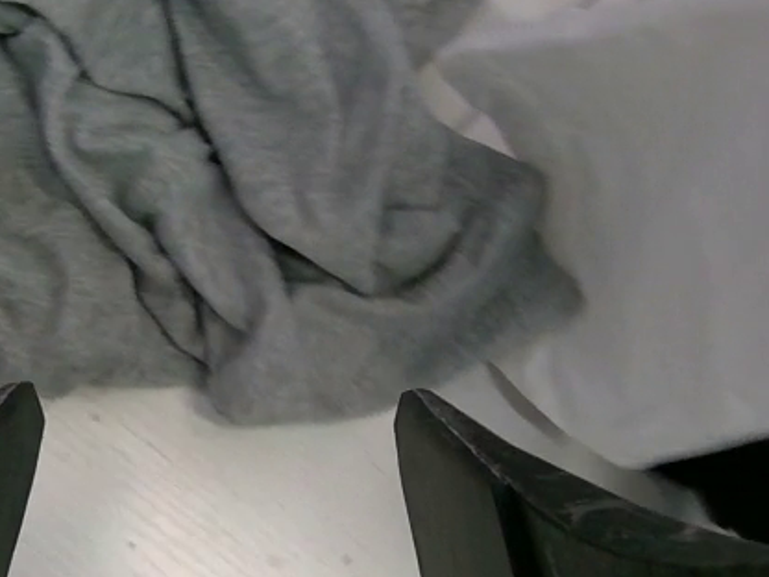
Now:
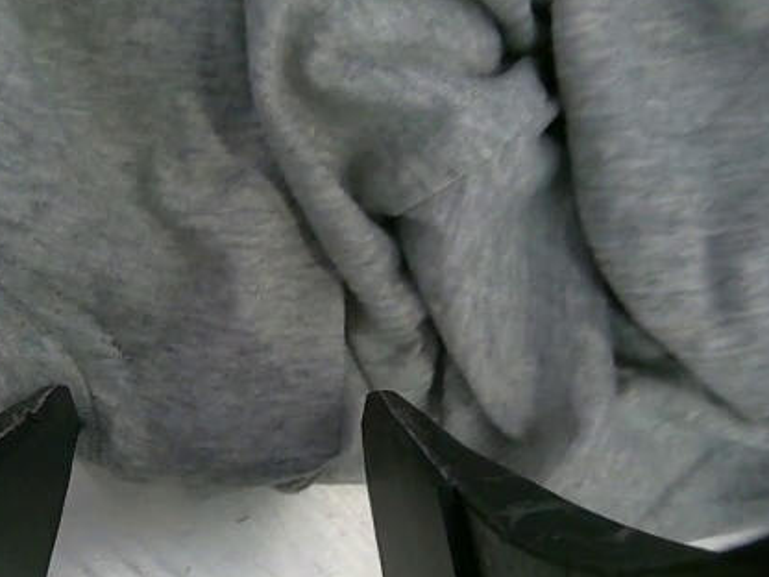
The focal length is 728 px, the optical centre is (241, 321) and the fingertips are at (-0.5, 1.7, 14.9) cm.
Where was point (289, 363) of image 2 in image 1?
[104, 301]
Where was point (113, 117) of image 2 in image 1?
out of view
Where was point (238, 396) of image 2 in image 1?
[77, 320]
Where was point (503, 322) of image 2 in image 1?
[218, 264]
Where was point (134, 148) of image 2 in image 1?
out of view
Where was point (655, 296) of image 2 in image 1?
[275, 220]
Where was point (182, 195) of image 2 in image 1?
[24, 220]
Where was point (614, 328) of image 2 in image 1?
[278, 256]
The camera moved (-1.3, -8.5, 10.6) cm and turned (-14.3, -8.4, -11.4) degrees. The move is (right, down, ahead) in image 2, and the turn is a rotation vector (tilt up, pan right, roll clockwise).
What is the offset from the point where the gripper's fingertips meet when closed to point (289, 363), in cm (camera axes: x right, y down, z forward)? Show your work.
Same point in image 1: (104, 301)
Lens distortion: small
Corrected for the turn = (104, 301) rotated by (14.3, 8.4, 11.4) degrees = (234, 100)
Parallax in y = 100 - 363 = -263 px
Pixels from centre = 100 - 321 = -221 px
Depth = (focal length * move down - pixels from centre * move ahead) / parallax = (728 * (-8.5) - (-221) * 10.6) / (-263) = (-6188 - (-2342.6)) / (-263) = -3845.4 / (-263) = 14.6 cm
Right of the camera = (x - centre x) * depth / focal length = (289 - 241) * 14.6 / 728 = 1.0 cm
Down from the camera = (y - centre y) * depth / focal length = (363 - 321) * 14.6 / 728 = 0.8 cm
From the fingertips = (right, down, depth) - fingertips = (1.0, 0.8, 14.6) - (-0.5, 1.7, 14.9) = (1.5, -0.9, -0.3) cm
Between the fingers? yes
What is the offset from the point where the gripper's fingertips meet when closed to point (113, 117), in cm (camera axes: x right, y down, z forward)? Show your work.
Same point in image 1: out of view, so can't triangulate
Depth by eye ≈ 13.5 cm
Right of the camera = (x - centre x) * depth / focal length = (113 - 241) * 13.5 / 728 = -2.4 cm
Down from the camera = (y - centre y) * depth / focal length = (117 - 321) * 13.5 / 728 = -3.8 cm
From the fingertips = (right, down, depth) - fingertips = (-2.4, -3.8, 13.5) - (-0.5, 1.7, 14.9) = (-1.9, -5.5, -1.4) cm
Between the fingers? no
